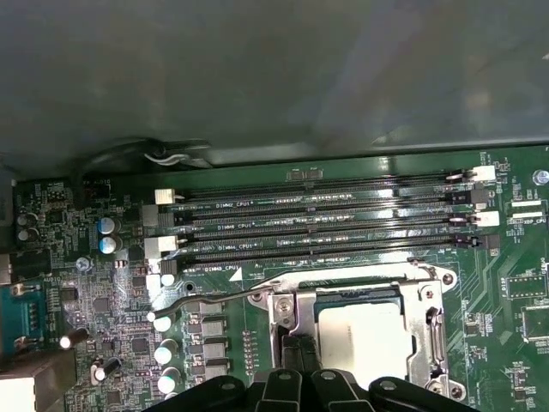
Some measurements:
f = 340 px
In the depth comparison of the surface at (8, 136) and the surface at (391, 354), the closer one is the surface at (8, 136).
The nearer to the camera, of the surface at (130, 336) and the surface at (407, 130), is the surface at (407, 130).
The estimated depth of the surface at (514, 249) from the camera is 7 inches.
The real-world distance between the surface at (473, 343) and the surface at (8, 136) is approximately 8 inches.
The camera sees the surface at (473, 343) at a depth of 7 inches.
